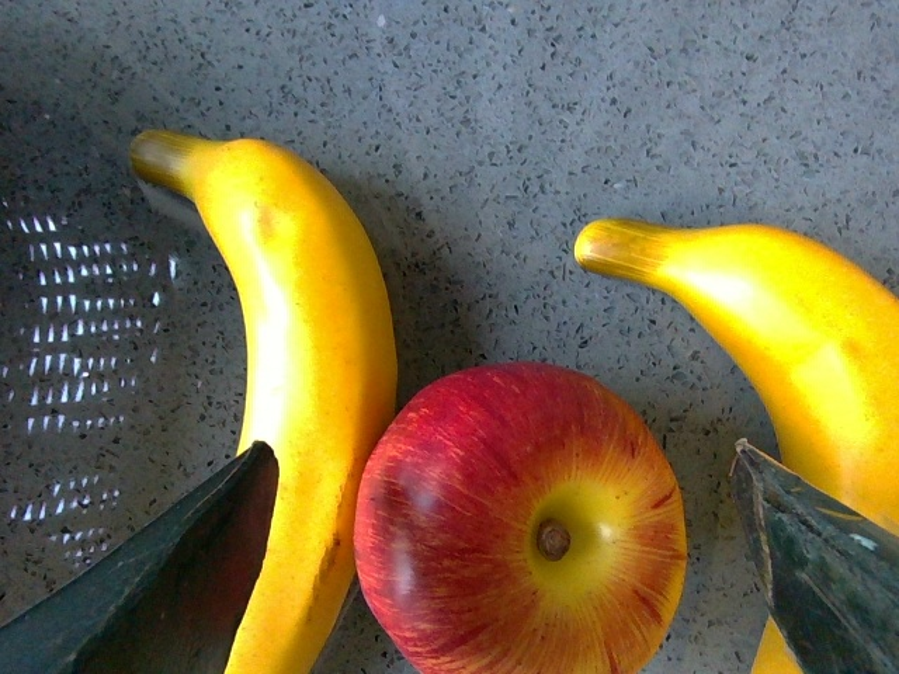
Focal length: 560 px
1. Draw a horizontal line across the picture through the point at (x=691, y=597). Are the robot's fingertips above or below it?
Above.
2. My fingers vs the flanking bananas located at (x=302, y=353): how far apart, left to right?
46 millimeters to the left.
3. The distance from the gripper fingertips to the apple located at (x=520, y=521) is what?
~13 millimeters.
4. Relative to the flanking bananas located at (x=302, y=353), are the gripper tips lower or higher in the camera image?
Lower.
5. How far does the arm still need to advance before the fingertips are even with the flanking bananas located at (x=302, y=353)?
~45 millimeters.
